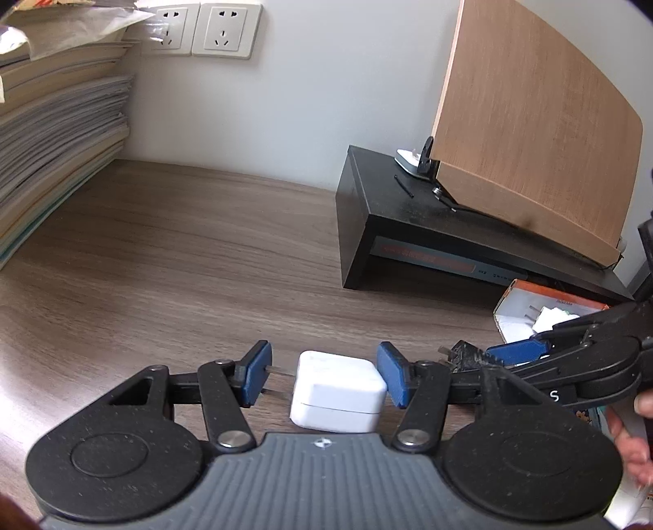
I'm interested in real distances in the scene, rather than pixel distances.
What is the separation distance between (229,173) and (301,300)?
250 mm

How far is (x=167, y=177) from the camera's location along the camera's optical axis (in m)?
0.352

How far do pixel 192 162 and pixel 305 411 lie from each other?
40.9 cm

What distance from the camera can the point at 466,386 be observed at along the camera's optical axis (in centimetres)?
8.9

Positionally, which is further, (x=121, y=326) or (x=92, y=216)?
(x=92, y=216)

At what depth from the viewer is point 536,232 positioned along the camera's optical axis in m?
0.289

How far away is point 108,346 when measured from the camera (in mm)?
164

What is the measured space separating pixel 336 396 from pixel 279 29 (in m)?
0.406

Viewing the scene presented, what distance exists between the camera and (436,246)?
239 millimetres

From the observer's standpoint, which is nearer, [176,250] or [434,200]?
[176,250]

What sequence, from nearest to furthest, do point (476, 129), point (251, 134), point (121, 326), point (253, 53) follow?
point (121, 326) < point (476, 129) < point (253, 53) < point (251, 134)

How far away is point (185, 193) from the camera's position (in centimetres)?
33.1

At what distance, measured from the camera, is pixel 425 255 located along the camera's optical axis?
316 mm

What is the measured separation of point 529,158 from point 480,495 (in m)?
0.350

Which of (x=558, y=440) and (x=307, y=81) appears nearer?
(x=558, y=440)

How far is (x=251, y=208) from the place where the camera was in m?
0.333

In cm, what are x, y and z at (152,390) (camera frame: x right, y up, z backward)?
(-5.1, -3.4, -7.7)

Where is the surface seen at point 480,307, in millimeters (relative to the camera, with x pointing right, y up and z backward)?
(167, -31, -296)

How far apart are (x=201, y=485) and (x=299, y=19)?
43.5 centimetres

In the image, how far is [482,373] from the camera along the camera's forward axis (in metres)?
0.091

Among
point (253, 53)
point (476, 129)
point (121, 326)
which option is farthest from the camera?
point (253, 53)

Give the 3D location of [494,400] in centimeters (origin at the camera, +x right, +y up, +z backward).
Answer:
(4.8, -3.4, -7.1)

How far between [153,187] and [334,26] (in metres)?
0.308
